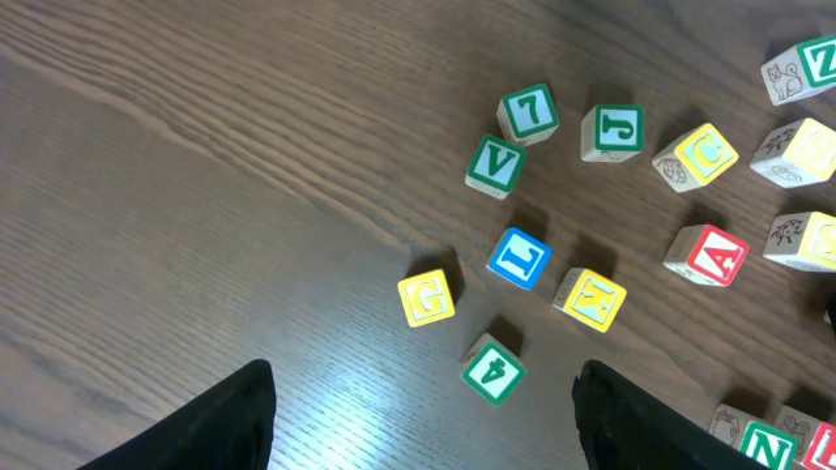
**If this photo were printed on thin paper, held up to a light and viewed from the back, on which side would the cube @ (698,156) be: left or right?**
Left.

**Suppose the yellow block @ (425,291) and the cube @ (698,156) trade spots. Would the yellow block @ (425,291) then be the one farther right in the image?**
Yes.

